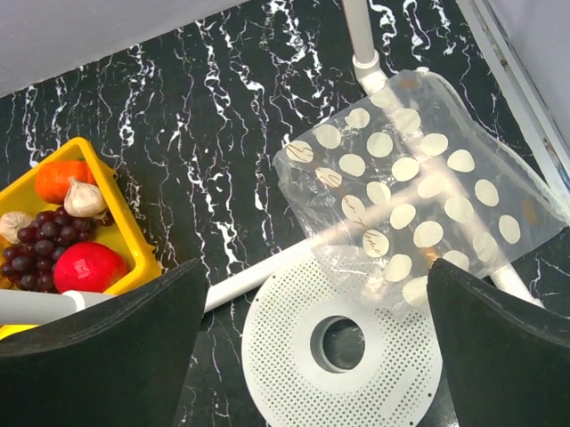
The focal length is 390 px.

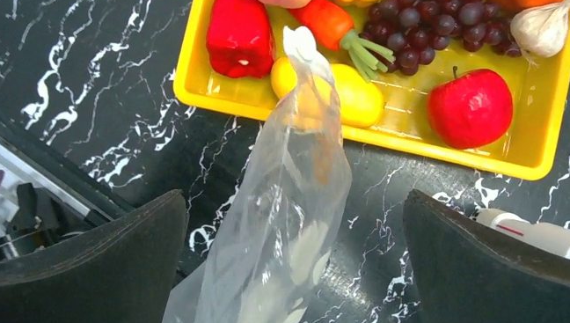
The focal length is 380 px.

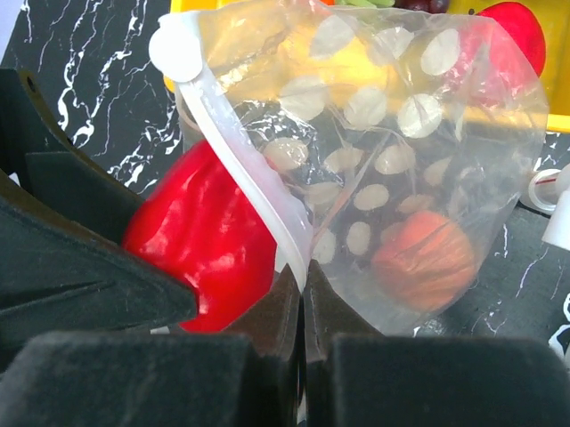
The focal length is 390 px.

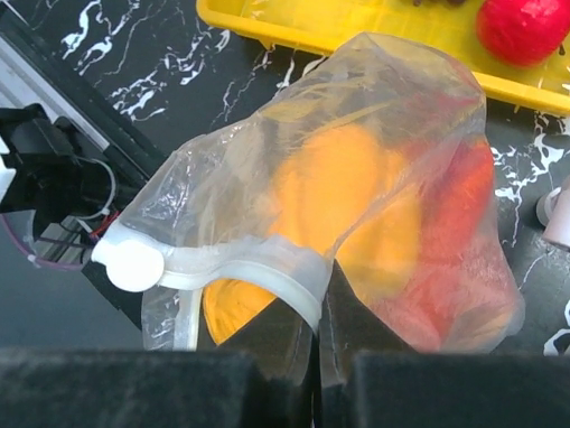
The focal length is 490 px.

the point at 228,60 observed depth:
51.8 centimeters
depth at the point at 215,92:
51.9 centimeters
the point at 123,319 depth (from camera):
52.9 centimeters
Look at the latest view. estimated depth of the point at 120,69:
55.9 centimeters
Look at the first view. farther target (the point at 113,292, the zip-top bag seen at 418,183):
the point at 113,292
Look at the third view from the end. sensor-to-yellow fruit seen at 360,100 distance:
37.1 centimeters
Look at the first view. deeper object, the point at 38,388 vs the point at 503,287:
the point at 503,287
